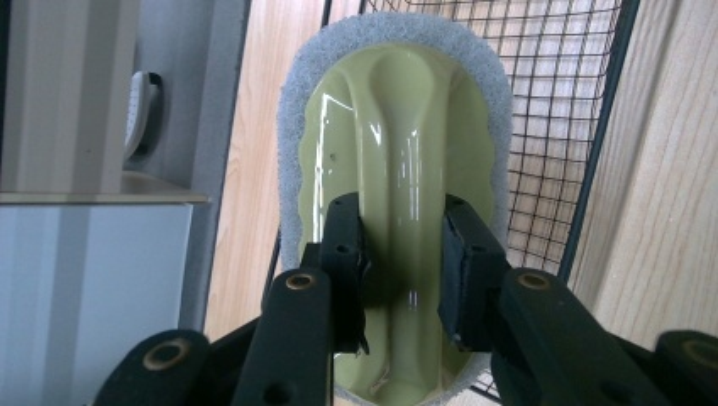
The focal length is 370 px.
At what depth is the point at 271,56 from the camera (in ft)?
1.289

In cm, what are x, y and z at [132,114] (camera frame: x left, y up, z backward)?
(99.4, 39.2, -160.2)

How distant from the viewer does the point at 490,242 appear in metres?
0.079

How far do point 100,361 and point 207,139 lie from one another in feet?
2.902

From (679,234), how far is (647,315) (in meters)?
0.050

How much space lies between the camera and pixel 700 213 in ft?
0.650

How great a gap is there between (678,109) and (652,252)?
0.268ft

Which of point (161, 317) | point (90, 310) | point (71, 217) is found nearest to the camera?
point (71, 217)

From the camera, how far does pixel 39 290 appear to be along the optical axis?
109.8 centimetres

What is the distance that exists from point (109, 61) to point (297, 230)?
131.6 cm

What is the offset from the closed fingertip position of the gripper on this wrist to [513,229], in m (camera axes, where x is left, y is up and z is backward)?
(-0.097, -0.010, -0.139)

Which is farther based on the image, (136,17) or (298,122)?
(136,17)

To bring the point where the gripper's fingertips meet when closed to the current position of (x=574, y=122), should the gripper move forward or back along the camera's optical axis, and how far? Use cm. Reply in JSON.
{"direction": "forward", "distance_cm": 11.7}

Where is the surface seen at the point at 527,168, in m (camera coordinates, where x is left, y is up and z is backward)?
(-0.114, 0.024, -0.248)

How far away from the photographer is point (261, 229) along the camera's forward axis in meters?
0.405

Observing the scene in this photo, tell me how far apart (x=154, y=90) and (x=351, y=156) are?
192.7 cm

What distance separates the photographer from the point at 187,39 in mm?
1538

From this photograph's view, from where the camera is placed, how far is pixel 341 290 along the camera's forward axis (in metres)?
0.077

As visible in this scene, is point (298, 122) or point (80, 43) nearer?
point (298, 122)

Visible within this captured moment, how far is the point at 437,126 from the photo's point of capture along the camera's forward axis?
0.285 ft

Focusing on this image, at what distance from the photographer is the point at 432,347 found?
3.60 inches

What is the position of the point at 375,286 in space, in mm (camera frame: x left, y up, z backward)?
(-4, -21, -91)

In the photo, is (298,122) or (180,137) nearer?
(298,122)

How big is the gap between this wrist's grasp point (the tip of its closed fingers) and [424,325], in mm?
33

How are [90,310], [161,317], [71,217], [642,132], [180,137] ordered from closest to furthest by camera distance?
[642,132]
[71,217]
[90,310]
[161,317]
[180,137]

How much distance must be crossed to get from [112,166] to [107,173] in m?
0.026

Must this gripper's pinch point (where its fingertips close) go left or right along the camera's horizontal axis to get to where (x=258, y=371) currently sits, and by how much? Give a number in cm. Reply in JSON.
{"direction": "left", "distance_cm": 2.4}
